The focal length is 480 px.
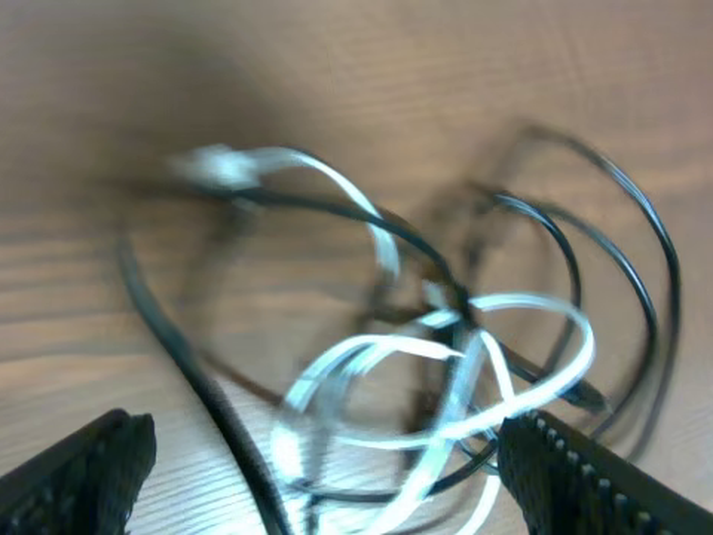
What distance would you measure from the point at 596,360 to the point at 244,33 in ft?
0.81

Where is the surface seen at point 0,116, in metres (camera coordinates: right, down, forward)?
(-0.153, -0.065, 0.197)

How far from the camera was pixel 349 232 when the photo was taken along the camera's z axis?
0.23 metres

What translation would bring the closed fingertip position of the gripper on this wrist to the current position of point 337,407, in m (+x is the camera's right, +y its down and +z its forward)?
(-0.003, 0.031, 0.129)

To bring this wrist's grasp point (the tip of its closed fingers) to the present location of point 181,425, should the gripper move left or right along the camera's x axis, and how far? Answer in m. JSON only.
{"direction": "left", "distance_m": 0.069}

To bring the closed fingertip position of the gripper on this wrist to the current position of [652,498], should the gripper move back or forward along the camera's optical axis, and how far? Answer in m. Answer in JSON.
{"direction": "back", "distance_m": 0.030}

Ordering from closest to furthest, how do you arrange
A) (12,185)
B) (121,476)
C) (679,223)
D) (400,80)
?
(121,476)
(12,185)
(400,80)
(679,223)

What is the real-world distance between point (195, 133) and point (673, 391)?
0.949ft

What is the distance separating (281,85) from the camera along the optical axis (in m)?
0.23

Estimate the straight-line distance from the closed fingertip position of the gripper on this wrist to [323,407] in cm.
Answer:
13.1

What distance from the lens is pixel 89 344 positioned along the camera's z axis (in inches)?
7.76

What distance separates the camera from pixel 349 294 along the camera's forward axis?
0.23 metres

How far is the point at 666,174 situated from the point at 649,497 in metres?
0.28

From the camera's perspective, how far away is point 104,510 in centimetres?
8.3

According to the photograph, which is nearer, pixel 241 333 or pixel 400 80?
pixel 241 333

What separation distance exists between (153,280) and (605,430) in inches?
9.50

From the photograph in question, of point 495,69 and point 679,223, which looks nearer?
point 495,69

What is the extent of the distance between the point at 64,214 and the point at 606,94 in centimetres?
29.5

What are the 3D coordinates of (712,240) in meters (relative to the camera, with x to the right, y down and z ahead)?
(0.211, -0.016, 0.297)

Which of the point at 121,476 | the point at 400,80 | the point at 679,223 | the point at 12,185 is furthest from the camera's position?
the point at 679,223

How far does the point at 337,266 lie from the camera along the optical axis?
23.1 cm

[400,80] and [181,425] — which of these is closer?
[181,425]

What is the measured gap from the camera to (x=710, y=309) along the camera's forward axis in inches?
11.42

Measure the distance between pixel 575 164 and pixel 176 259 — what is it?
8.64 inches

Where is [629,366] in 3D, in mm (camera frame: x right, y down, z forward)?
(148, 54, 270)

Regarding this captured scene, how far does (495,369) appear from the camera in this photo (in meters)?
0.25

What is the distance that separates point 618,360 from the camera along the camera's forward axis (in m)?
0.27
